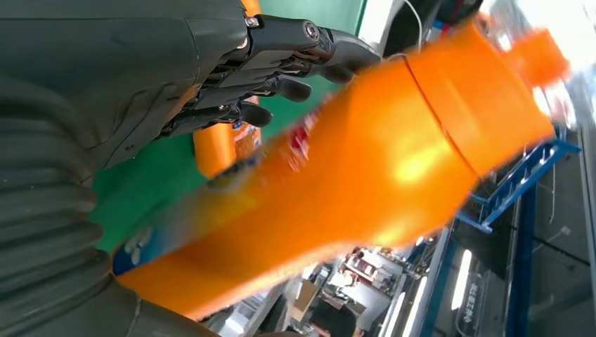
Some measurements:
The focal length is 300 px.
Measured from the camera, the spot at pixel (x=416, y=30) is 1053 mm away.
